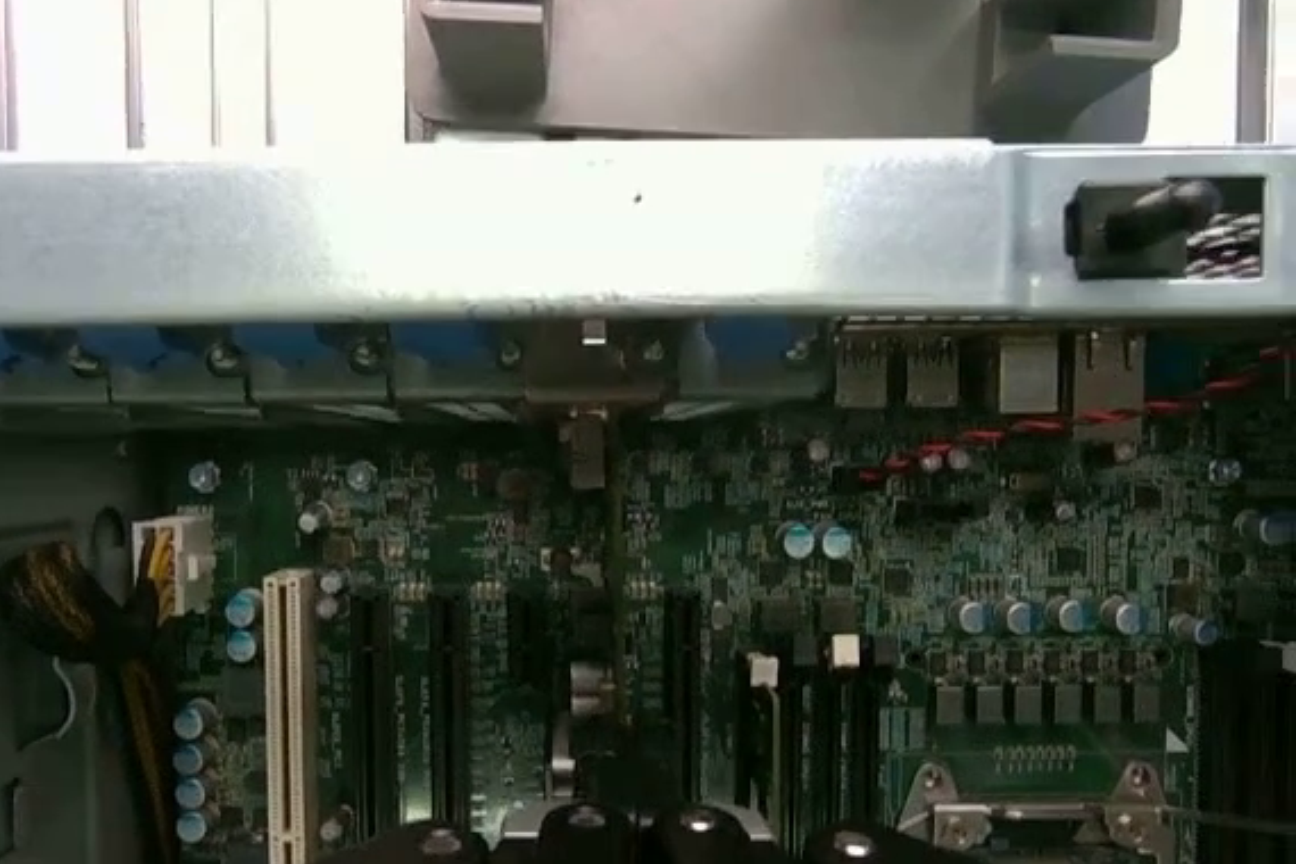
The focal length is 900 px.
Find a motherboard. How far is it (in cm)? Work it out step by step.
Location: (940, 626)
Opposite edges: (179, 694), (1241, 656)
Size in the image = √((1241 - 179)² + (694 - 656)²) = 1063 px
Actual size ≈ 28.1 cm
Distance from the camera = focal length × actual size / size in the image = 900 × 28.1 / 1063 = 23.8 cm
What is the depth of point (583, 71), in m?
0.248
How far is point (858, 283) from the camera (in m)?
0.086
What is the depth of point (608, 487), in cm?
22.9
